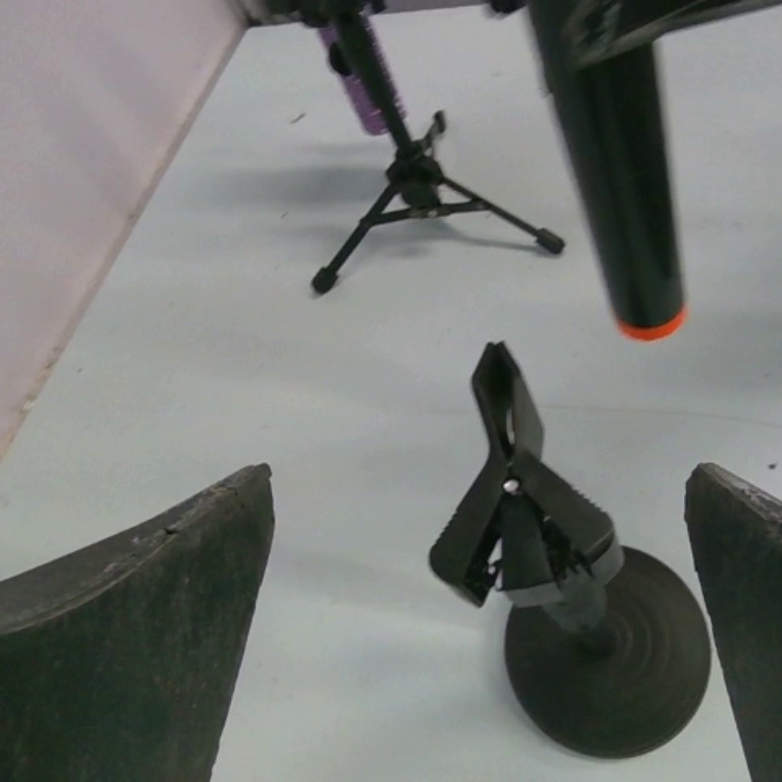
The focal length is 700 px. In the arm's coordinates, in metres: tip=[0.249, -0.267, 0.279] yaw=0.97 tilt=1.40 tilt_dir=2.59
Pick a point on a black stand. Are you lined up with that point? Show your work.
Black stand: pixel (611, 712)
Spot straight below the gripper: (530, 549)
Offset right in the picture ≈ -0.007 m (measured in the arm's xy plane; from this camera angle, the point appears right of the landing spot)
Offset up in the picture ≈ -0.022 m
Picture right, in the arm's axes = (cos(yaw), sin(yaw)) = (cos(0.97), sin(0.97)) = (0.565, 0.825)
Picture up, in the arm's axes = (-sin(yaw), cos(yaw)) = (-0.825, 0.565)
Move = offset right × picture right + offset up × picture up = -0.007 × (0.565, 0.825) + (-0.022) × (-0.825, 0.565) = (0.014, -0.018) m
Goal = tip + move = (0.249, -0.267) + (0.014, -0.018) = (0.263, -0.285) m
Distance to move = √(0.014² + (-0.018)²) = 0.023 m
Lined up (within 0.02 m)? 0.023 ≥ 0.02, so no
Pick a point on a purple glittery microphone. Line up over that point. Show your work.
Purple glittery microphone: pixel (372, 121)
Spot straight below the gripper: (530, 549)
Offset right in the picture ≈ -0.129 m
Offset up in the picture ≈ 0.359 m
Picture right, in the arm's axes = (cos(yaw), sin(yaw)) = (cos(0.97), sin(0.97)) = (0.565, 0.825)
Picture up, in the arm's axes = (-sin(yaw), cos(yaw)) = (-0.825, 0.565)
Move = offset right × picture right + offset up × picture up = -0.129 × (0.565, 0.825) + 0.359 × (-0.825, 0.565) = (-0.369, 0.096) m
Goal = tip + move = (0.249, -0.267) + (-0.369, 0.096) = (-0.120, -0.171) m
Distance to move = √((-0.369)² + 0.096²) = 0.381 m
Lined up before moving (within 0.02 m)? 0.381 ≥ 0.02, so no
